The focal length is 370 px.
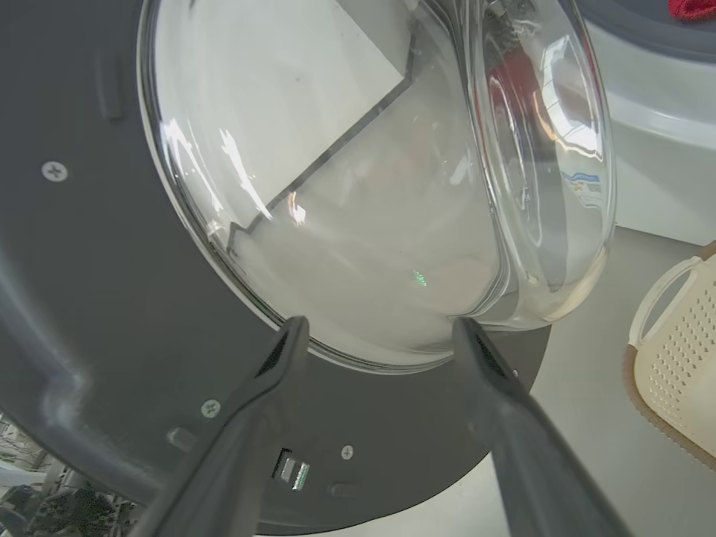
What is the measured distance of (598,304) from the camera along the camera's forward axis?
2.033 ft

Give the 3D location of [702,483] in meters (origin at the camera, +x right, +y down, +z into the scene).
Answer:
(0.408, 0.252, 0.382)

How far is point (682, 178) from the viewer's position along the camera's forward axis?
0.41m

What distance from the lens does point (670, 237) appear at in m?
0.53

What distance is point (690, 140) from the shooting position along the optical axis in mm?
354

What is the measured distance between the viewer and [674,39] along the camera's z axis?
30.1 cm

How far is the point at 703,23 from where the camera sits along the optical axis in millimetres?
282

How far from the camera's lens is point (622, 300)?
0.59 meters

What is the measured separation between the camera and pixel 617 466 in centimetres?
45.9

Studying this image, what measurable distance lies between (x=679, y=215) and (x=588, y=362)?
254 mm

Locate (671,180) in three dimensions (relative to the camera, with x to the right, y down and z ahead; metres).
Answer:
(0.372, -0.105, 0.422)

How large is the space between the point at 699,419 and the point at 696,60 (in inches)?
12.88

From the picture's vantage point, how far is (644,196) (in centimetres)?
48.5

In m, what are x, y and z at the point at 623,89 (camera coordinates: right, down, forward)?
(0.275, -0.186, 0.378)
